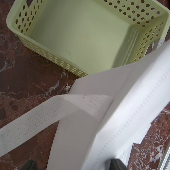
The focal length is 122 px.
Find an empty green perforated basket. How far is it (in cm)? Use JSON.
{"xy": [78, 26], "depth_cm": 31.9}
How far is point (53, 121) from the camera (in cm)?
12.7
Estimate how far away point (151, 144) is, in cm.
34.6
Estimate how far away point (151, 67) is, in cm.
7.6
